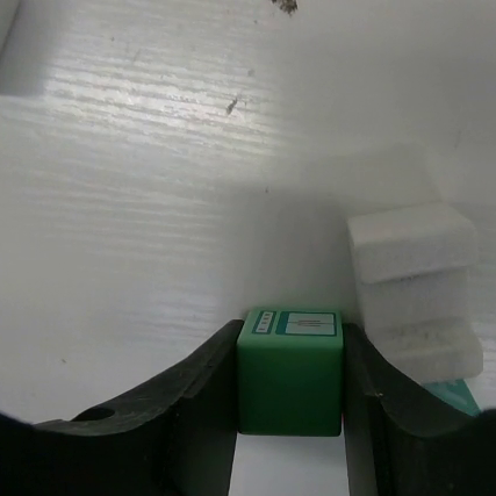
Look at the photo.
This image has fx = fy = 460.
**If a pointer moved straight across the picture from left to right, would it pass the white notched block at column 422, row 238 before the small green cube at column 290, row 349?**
no

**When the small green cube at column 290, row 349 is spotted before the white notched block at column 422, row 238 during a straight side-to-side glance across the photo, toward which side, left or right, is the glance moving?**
right

